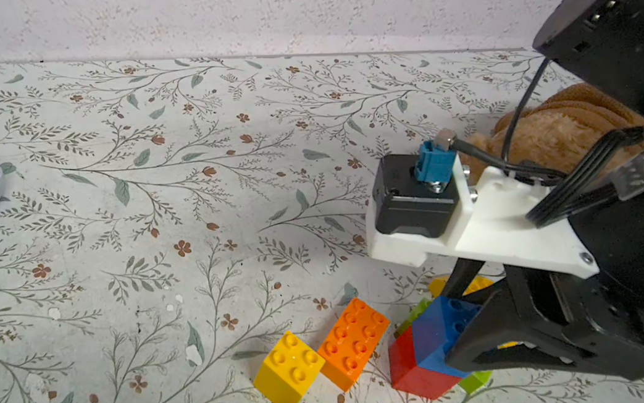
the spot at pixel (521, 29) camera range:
86.1 cm
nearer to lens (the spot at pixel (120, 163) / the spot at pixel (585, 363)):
the spot at pixel (585, 363)
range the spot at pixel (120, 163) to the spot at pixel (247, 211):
14.3 cm
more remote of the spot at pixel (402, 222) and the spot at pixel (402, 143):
the spot at pixel (402, 143)
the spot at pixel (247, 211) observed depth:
40.6 cm
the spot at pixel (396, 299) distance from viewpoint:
39.3 cm
